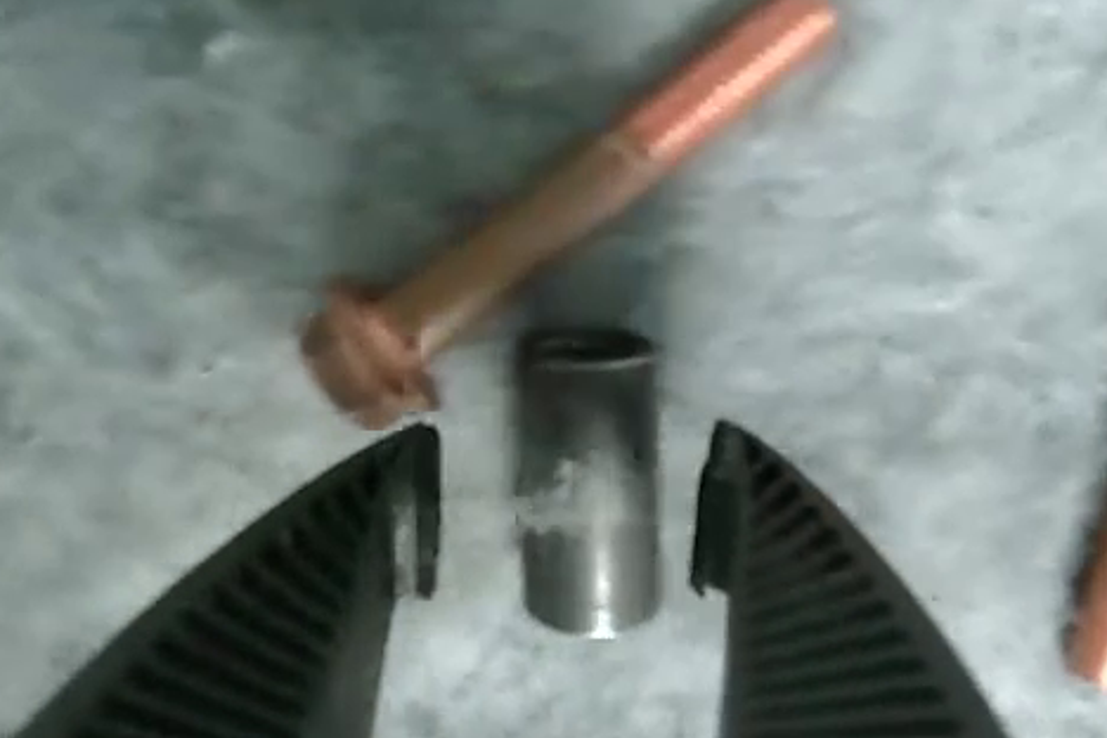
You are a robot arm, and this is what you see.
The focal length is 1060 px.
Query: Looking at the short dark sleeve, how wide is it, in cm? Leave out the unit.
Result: 1.7
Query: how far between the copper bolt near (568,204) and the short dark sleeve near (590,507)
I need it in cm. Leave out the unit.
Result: 3.6
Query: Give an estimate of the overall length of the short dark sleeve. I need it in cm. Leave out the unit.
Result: 3.7
